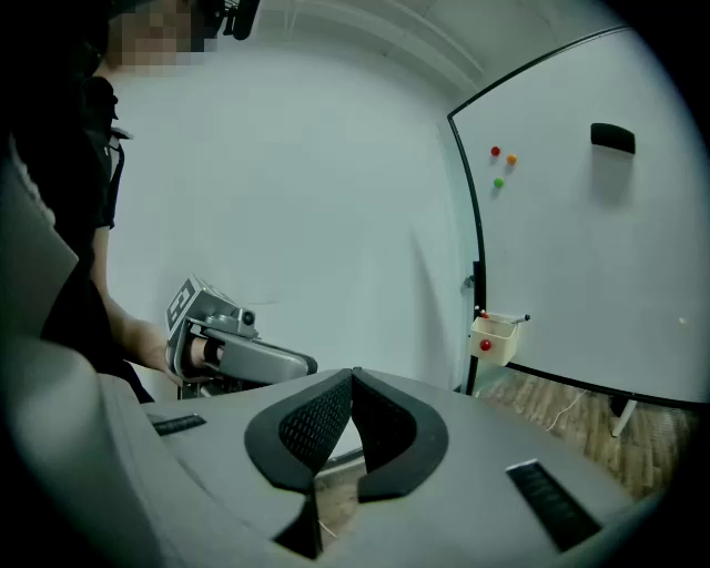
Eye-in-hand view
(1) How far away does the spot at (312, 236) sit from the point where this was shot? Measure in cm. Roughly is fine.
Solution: That's 70 centimeters.
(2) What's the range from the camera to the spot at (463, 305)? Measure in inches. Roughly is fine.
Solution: Depth: 46 inches.
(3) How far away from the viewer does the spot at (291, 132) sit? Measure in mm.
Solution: It's 639 millimeters away.
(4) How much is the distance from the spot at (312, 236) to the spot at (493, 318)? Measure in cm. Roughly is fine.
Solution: Just about 74 centimeters.
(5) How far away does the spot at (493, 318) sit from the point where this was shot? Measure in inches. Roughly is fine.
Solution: It's roughly 17 inches from the lens.
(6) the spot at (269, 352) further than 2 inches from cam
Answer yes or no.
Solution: yes
